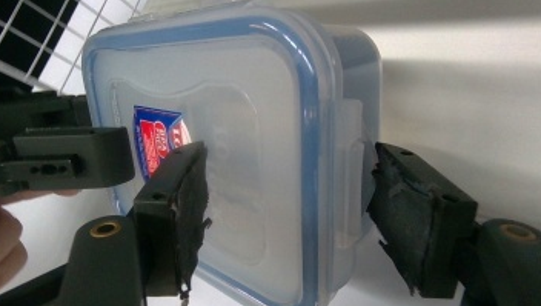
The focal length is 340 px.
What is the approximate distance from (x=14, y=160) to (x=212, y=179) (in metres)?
0.074

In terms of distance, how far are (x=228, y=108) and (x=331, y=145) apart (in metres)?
0.032

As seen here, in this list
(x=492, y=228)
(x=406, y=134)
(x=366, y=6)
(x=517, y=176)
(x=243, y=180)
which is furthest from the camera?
(x=366, y=6)

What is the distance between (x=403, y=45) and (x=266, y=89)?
0.103 m

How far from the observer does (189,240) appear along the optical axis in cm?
8.1

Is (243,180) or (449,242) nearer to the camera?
(449,242)

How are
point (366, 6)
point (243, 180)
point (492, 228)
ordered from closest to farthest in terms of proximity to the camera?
1. point (492, 228)
2. point (243, 180)
3. point (366, 6)

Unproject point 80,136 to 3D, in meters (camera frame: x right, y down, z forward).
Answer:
(-0.068, -0.006, 0.116)

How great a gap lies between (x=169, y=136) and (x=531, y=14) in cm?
14.7

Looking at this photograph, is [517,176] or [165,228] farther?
[517,176]

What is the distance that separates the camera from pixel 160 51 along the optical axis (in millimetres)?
118

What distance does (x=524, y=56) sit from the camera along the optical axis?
12.9 cm

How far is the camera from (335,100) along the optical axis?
0.249 feet

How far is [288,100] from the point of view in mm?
79

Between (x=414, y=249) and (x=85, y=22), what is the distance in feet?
1.029

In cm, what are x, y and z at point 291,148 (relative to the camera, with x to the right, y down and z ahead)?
(0.5, -0.1, 8.0)

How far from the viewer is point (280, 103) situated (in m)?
0.080

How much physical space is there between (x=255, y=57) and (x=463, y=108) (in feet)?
0.309

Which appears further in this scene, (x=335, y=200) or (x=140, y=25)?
(x=140, y=25)

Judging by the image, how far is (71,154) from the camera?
4.65 inches

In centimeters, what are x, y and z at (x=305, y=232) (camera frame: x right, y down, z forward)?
(0.9, 2.0, 8.4)

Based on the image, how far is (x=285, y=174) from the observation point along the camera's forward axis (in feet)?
0.275

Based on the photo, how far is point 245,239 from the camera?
0.358ft
